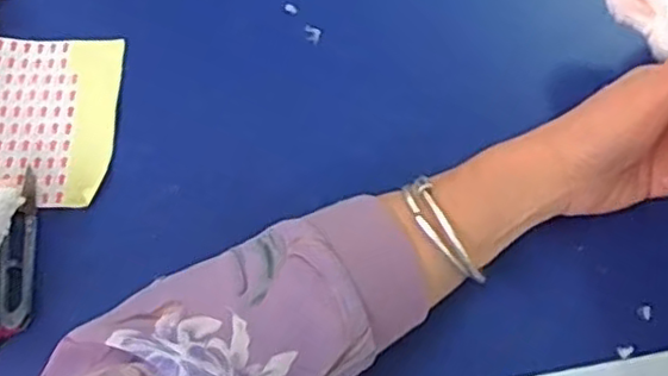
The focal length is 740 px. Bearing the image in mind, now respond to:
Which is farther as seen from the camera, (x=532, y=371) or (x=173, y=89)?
(x=173, y=89)

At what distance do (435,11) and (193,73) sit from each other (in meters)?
0.17

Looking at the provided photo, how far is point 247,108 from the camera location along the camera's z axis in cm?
49.4

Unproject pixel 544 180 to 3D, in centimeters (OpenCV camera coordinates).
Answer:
(11.4, -0.4, 41.1)

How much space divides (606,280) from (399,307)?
0.13 m

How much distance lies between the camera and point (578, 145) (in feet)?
1.33

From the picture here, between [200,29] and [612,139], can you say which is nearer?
[612,139]

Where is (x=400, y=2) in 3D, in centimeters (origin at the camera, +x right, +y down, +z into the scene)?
(4.7, -13.1, 52.5)

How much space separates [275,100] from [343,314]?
0.581 feet

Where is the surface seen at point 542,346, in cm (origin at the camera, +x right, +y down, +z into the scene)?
(11.9, 9.1, 43.5)

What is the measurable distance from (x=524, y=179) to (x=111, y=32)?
295mm

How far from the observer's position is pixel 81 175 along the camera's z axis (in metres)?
0.47

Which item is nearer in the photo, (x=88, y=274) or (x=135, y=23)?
(x=88, y=274)

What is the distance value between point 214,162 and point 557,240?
0.716 feet

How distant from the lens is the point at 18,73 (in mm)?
496

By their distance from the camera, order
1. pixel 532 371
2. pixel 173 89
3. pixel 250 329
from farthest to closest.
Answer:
pixel 173 89, pixel 532 371, pixel 250 329

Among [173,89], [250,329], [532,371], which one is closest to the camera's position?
[250,329]

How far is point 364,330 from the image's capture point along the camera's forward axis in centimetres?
38.4

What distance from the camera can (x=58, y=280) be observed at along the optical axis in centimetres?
44.9

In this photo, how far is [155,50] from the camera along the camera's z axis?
19.75 inches

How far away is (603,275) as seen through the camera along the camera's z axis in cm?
44.7

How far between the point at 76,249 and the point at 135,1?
182mm

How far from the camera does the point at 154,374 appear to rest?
0.34m
